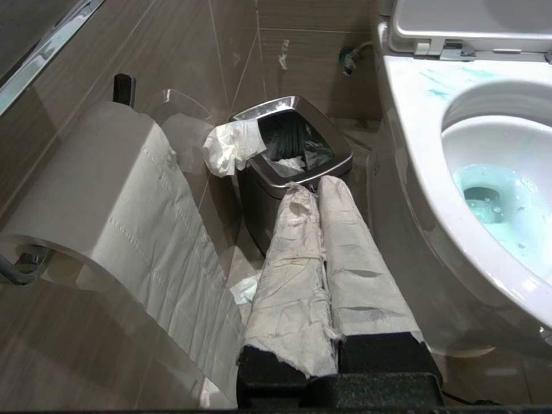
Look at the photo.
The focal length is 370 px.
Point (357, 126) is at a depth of 45.2 in.
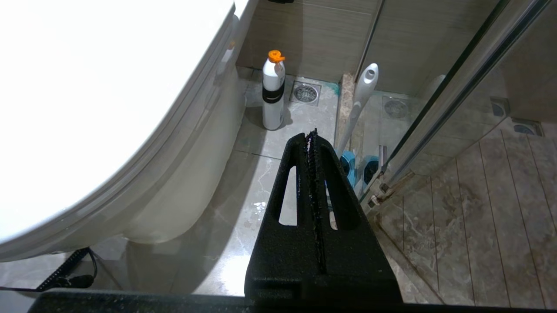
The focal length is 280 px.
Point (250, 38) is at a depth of 36.9 in.
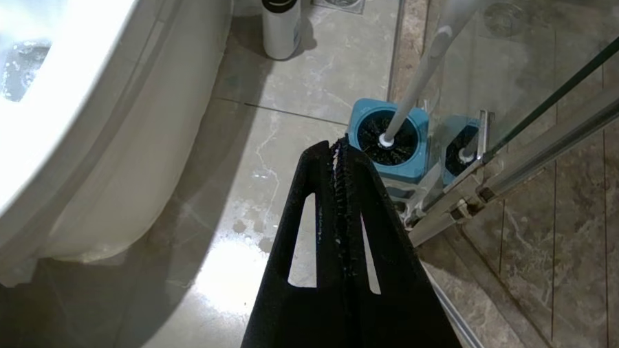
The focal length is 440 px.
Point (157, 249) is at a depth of 26.6 in.
